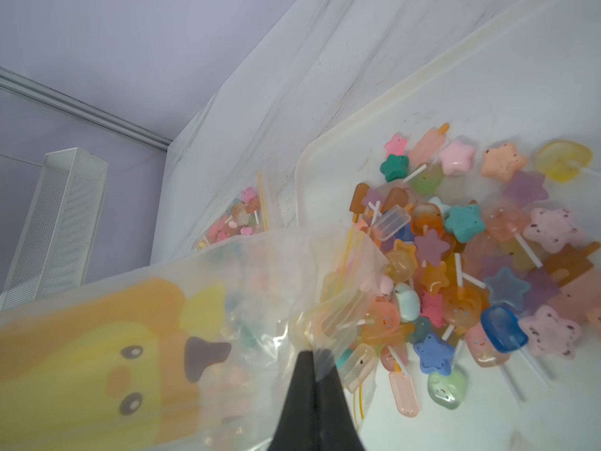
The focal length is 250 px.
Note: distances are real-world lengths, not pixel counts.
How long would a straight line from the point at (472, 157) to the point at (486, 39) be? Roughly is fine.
About 9 cm apart.
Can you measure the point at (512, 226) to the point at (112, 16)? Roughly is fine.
They're about 66 cm apart.
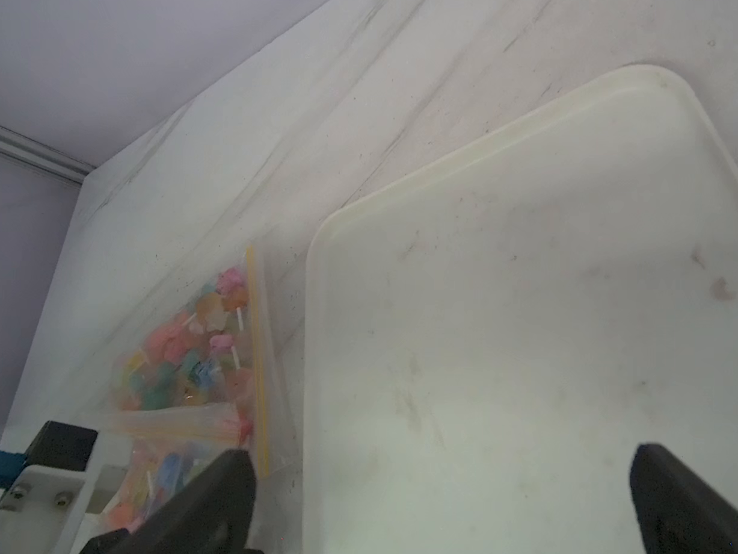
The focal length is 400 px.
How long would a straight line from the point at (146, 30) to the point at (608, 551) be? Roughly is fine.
About 66 cm apart.
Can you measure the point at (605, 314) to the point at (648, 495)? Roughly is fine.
They're about 12 cm apart.
